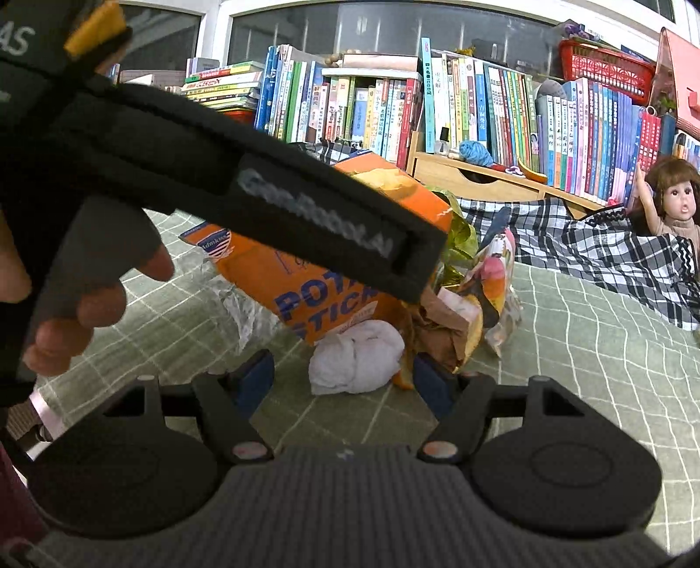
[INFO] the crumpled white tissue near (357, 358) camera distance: 15.1 centimeters
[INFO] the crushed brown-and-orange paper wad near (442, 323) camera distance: 15.8 centimeters
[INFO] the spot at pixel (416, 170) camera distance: 57.1 centimeters
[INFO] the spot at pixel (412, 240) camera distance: 7.7 centimeters
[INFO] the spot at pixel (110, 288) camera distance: 8.7 centimeters
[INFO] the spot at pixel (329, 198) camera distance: 6.5 centimeters
